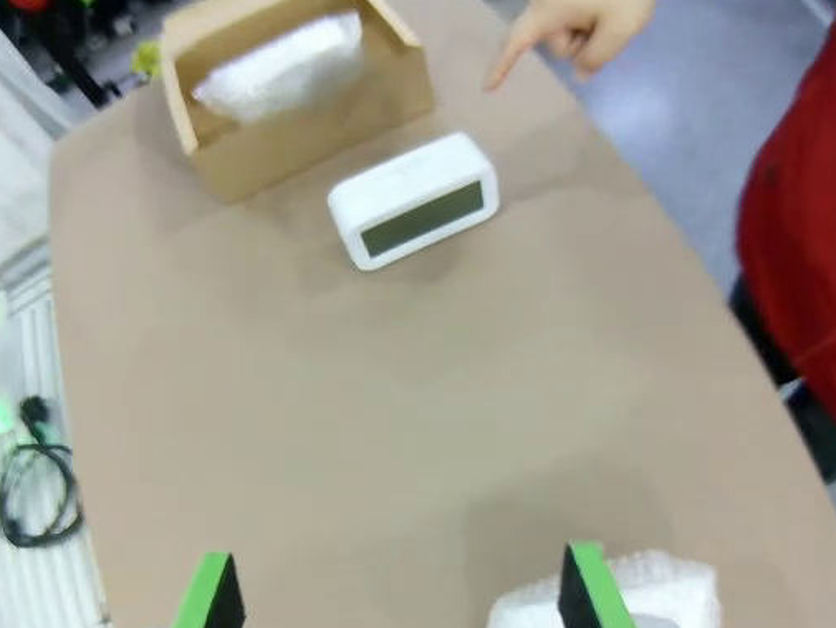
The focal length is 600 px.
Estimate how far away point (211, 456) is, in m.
0.500
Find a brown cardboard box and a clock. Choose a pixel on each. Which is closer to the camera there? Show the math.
Brown cardboard box: at (242, 156), depth ≈ 53.5 cm
Clock: at (426, 196), depth ≈ 46.1 cm
Comparison: 46.1 < 53.5
Answer: clock
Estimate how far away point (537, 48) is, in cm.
174.8
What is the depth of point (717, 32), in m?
1.683
